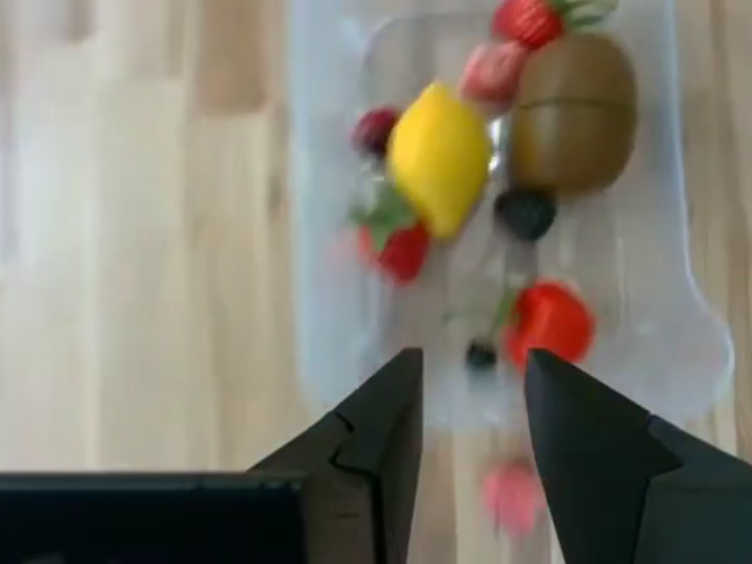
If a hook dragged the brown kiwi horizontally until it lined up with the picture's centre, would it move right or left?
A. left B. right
A. left
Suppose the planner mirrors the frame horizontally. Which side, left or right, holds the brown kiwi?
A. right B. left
B. left
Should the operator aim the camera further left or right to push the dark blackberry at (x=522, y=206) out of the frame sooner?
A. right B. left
B. left
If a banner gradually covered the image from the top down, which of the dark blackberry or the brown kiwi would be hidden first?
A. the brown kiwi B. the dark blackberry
A. the brown kiwi
